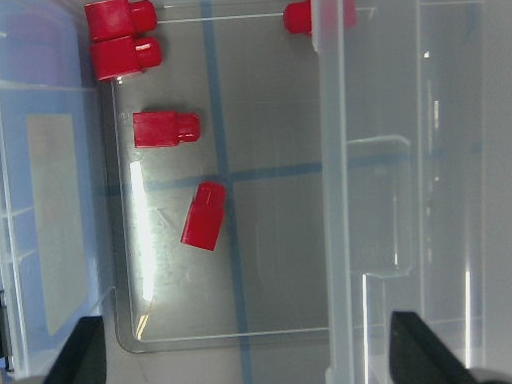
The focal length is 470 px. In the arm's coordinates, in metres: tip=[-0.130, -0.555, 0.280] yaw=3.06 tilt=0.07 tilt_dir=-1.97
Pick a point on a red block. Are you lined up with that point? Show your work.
Red block: pixel (204, 220)
Going straight down, the gripper lands at: (219, 206)
Gap right in the image ≈ -0.014 m
Gap up in the image ≈ -0.010 m
Image right, in the arm's axes = (cos(yaw), sin(yaw)) = (cos(3.06), sin(3.06)) = (-0.997, 0.082)
Image up, in the arm's axes = (-sin(yaw), cos(yaw)) = (-0.082, -0.997)
Move = gap right × image right + gap up × image up = -0.014 × (-0.997, 0.082) + (-0.010) × (-0.082, -0.997) = (0.015, 0.009) m
New position = tip + move = (-0.130, -0.555) + (0.015, 0.009) = (-0.115, -0.546) m
Distance to move = √(0.015² + 0.009²) = 0.017 m
Lined up (within 0.02 m)? 0.017 < 0.02, so yes
